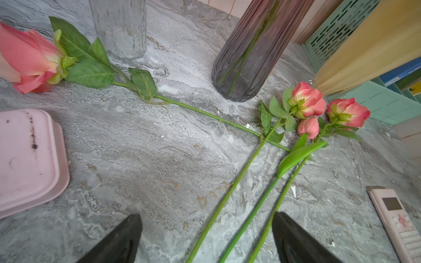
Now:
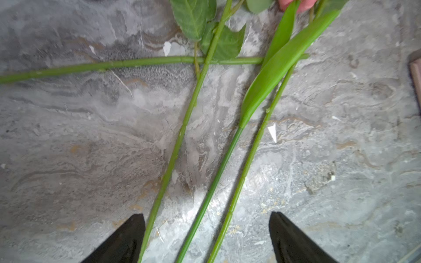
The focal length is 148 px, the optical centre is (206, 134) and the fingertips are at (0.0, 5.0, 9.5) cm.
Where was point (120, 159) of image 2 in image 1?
[214, 162]
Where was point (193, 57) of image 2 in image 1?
[260, 134]
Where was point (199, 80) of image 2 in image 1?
[261, 144]
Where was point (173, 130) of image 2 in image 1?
[243, 161]
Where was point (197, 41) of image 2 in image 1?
[263, 128]
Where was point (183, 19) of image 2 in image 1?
[263, 118]
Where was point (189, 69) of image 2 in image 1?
[255, 138]
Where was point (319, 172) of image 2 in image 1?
[323, 234]
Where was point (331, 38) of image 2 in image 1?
[322, 157]
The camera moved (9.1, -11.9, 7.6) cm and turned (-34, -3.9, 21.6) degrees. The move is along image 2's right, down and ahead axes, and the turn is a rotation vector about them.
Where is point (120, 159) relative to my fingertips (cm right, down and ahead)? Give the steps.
In image 1: (214, 162)
Lens distortion: small
Corrected for the turn = (214, 162) rotated by (34, 3.9, -21.6) degrees = (218, 65)
Disparity in x = 218 - 120 = 98 px
Pixels from centre = 218 - 206 = 12 px
Depth = (focal length * move right - pixels from centre * move ahead) / disparity = (148 * 9.1 - 12 * 7.6) / 98 = (1346.8 - 91.2) / 98 = 1255.6 / 98 = 12.8 cm
Right of the camera = (x - centre x) * depth / focal length = (120 - 206) * 12.8 / 148 = -7.4 cm
Down from the camera = (y - centre y) * depth / focal length = (159 - 134) * 12.8 / 148 = 2.2 cm
Offset = (right, down, depth) - fingertips = (-7.4, 2.2, 12.8) - (0.0, 5.0, 9.5) = (-7.4, -2.8, 3.3) cm
Would the fingertips close on that exact spot? no
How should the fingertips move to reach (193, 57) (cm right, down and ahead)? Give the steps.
In image 1: (260, 134)
Lens distortion: small
Corrected for the turn = (260, 134) rotated by (34, 3.9, -21.6) degrees = (263, 3)
Disparity in x = 263 - 193 = 70 px
Pixels from centre = 263 - 206 = 57 px
Depth = (focal length * move right - pixels from centre * move ahead) / disparity = (148 * 9.1 - 57 * 7.6) / 70 = (1346.8 - 433.2) / 70 = 913.6 / 70 = 13.1 cm
Right of the camera: about -1.2 cm
Down from the camera: about -6.4 cm
Offset = (right, down, depth) - fingertips = (-1.2, -6.4, 13.1) - (0.0, 5.0, 9.5) = (-1.2, -11.4, 3.6) cm
Would the fingertips close on that exact spot? no
